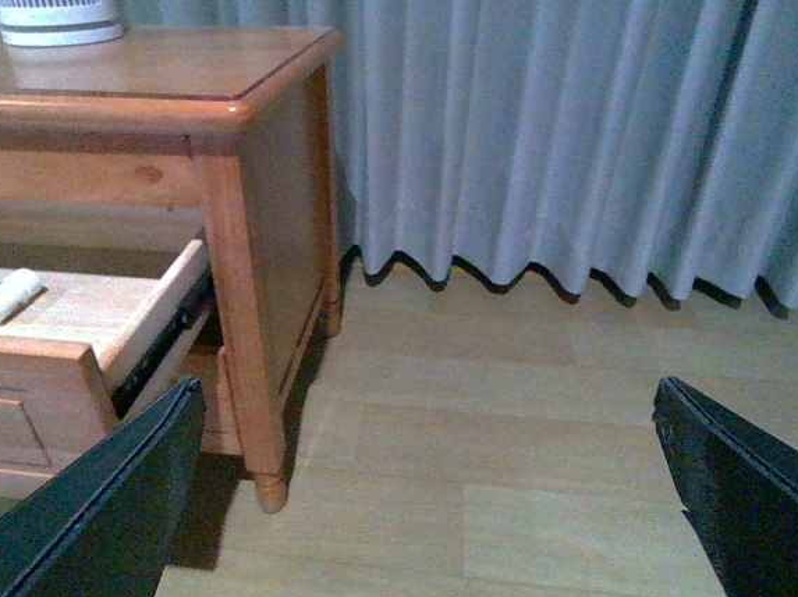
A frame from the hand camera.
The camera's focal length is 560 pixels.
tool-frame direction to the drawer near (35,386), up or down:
Down.
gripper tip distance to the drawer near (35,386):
309 mm.
